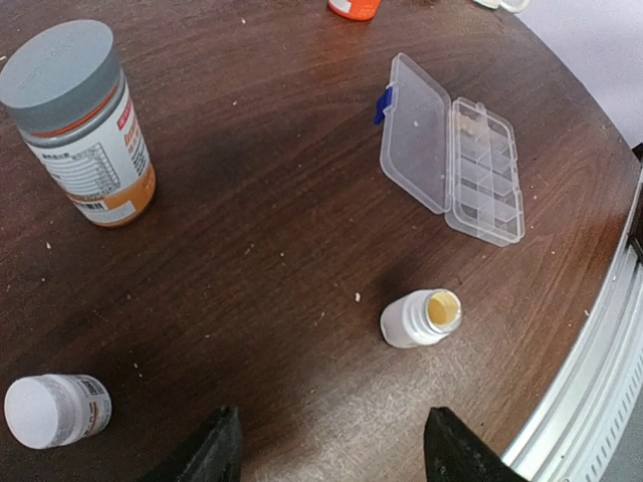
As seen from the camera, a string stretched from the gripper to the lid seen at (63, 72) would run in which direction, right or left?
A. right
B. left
B
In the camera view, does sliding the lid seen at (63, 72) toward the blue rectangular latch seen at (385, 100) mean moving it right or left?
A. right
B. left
A
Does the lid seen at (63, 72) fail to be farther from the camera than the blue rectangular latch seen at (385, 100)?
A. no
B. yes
B
